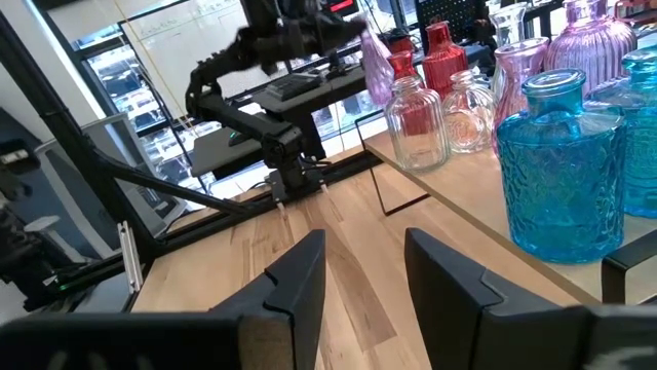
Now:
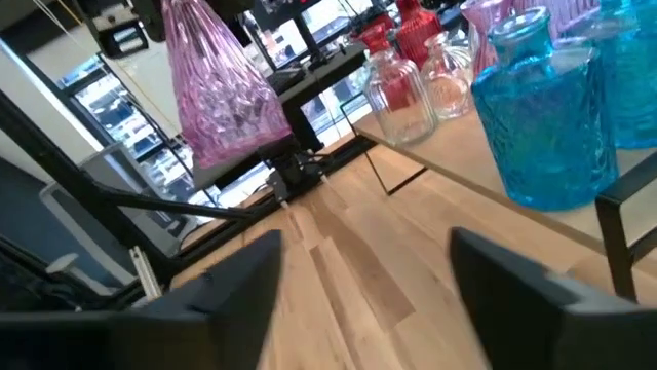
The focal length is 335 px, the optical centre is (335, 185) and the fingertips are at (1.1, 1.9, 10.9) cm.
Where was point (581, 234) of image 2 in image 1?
[580, 291]
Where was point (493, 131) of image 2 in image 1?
[511, 176]
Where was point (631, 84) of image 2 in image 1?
[647, 156]
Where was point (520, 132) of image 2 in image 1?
[538, 182]
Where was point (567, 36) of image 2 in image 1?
[593, 99]
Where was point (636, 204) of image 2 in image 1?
[640, 272]
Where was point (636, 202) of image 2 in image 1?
[640, 271]
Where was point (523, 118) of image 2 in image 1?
[543, 170]
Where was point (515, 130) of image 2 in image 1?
[534, 179]
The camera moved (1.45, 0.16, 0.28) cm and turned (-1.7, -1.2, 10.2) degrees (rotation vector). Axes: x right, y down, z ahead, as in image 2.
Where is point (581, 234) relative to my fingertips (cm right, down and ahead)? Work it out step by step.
Same point in image 1: (580, 291)
Lens distortion: small
Without the rotation = (580, 291) rotated by (1.7, 1.2, -10.2) degrees = (603, 236)
Parallax in x = 603 - 581 = 22 px
Pixels from centre = 603 - 335 = 268 px
Depth = (focal length · move right - pixels from centre · move ahead) / parallax = (335 · 1.45 - 268 · 0.28) / 22 = (485.75 - 75.04) / 22 = 410.71 / 22 = 18.7 cm
Right of the camera ≈ 13.9 cm
Down from the camera ≈ 2.8 cm
From the fingertips = (right, down, depth) - fingertips = (13.9, 2.8, 18.7) - (1.1, 1.9, 10.9) = (12.8, 0.9, 7.8) cm
Between the fingers? no
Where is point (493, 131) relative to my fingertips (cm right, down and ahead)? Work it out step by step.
Same point in image 1: (511, 176)
Lens distortion: small
Without the rotation = (511, 176) rotated by (1.7, 1.2, -10.2) degrees = (515, 134)
Parallax in x = 515 - 493 = 22 px
Pixels from centre = 515 - 335 = 180 px
Depth = (focal length · move right - pixels from centre · move ahead) / parallax = (335 · 1.45 - 180 · 0.28) / 22 = (485.75 - 50.4) / 22 = 435.35 / 22 = 19.8 cm
Right of the camera = (x - centre x) · depth / focal length = (493 - 335) · 19.8 / 335 = 9.3 cm
Down from the camera = (y - centre y) · depth / focal length = (131 - 185) · 19.8 / 335 = -3.2 cm
From the fingertips = (right, down, depth) - fingertips = (9.3, -3.2, 19.8) - (1.1, 1.9, 10.9) = (8.2, -5.1, 8.9) cm
Between the fingers? no
